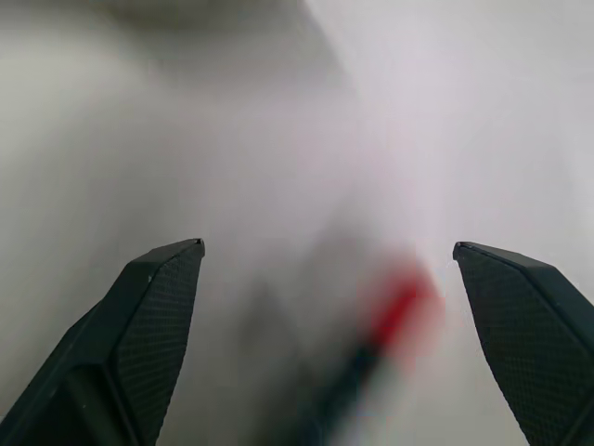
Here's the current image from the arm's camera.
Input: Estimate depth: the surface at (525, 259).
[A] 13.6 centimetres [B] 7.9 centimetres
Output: B
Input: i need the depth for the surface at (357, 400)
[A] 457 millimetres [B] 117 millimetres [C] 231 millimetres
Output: B
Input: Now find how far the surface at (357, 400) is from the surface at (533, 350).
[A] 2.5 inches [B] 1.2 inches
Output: A
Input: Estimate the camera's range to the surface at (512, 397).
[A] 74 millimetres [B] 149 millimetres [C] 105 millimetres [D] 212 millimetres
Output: A
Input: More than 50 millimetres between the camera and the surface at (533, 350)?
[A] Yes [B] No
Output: A
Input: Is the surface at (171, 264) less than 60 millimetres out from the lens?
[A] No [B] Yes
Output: A
